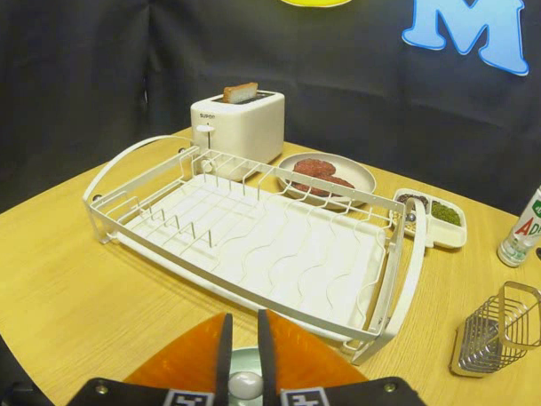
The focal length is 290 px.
Question: Find a white toaster and give the pixel. Answer "unknown" if you can't see it.
Answer: 241,123

Question: Can you tell how far the small divided dish is from the camera? Answer "unknown" if you can't see it.
Answer: 44 centimeters

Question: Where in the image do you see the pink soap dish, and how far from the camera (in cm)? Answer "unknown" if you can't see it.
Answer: unknown

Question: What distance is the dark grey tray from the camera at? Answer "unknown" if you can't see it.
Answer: unknown

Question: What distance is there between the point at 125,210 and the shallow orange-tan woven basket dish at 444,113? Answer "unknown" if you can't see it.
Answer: unknown

